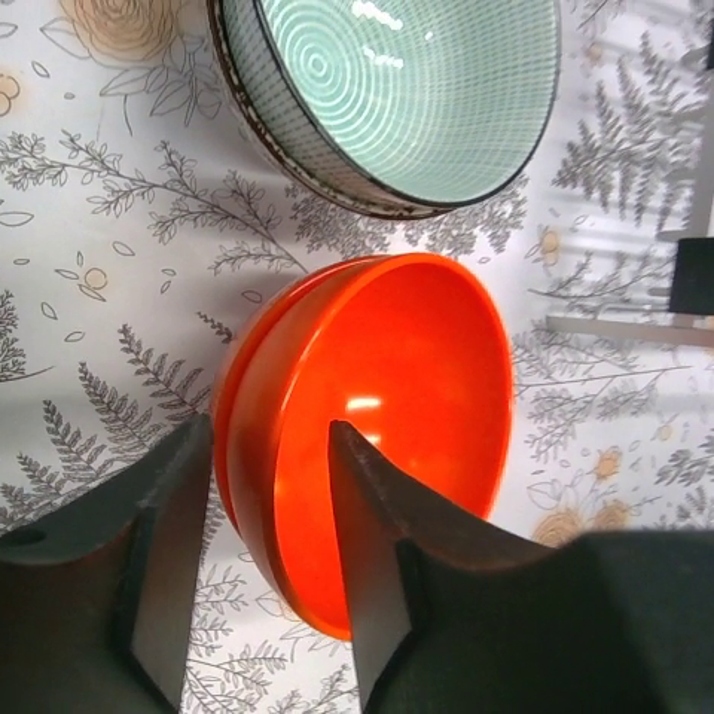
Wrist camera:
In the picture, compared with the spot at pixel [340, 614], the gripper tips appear higher.
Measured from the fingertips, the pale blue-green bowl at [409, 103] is 13 cm away.
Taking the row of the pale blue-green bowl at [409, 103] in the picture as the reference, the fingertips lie below it.
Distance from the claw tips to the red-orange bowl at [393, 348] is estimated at 7 cm.
